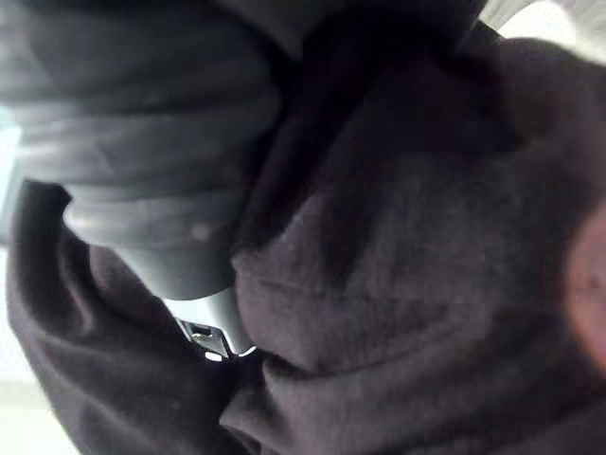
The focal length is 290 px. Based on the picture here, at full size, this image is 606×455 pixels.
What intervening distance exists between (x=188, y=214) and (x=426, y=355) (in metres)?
0.062

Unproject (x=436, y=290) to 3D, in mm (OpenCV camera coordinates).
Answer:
(31, 11, 63)

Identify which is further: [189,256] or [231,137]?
[189,256]

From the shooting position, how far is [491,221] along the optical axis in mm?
61

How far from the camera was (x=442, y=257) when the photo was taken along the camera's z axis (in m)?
0.063

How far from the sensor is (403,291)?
0.065 meters

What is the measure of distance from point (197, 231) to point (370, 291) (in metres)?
0.044

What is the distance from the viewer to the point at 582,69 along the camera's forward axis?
0.036m

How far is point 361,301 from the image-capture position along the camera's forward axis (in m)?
0.067

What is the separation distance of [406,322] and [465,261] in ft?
0.061

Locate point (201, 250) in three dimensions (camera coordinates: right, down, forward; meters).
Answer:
(-0.024, 0.003, 0.072)

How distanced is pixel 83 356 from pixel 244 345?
4.7cm

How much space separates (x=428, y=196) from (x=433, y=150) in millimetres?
11

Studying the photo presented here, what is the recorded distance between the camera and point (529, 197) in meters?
0.060

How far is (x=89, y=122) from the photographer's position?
0.056m

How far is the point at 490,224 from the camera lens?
0.201ft

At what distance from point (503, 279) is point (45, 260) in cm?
11.2

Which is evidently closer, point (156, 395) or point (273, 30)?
point (273, 30)

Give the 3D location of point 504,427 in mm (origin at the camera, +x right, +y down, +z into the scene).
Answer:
(44, 40, 60)

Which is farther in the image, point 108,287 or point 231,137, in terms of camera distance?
point 108,287

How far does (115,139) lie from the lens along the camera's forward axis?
0.172 feet
